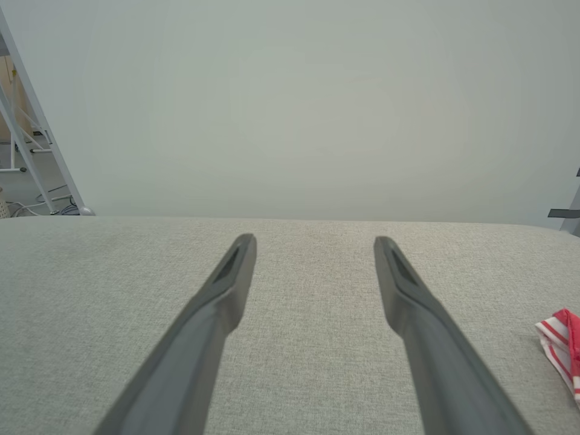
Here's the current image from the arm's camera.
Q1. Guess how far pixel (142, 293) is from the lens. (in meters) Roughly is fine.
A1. 0.32 meters

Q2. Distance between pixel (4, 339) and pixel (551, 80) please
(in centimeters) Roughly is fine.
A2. 82 centimeters

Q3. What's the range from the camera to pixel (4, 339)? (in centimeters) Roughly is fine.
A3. 28 centimeters

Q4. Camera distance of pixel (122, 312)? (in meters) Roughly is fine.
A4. 0.30 meters

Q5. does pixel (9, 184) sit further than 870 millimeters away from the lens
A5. Yes

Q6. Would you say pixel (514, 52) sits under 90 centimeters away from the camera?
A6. Yes

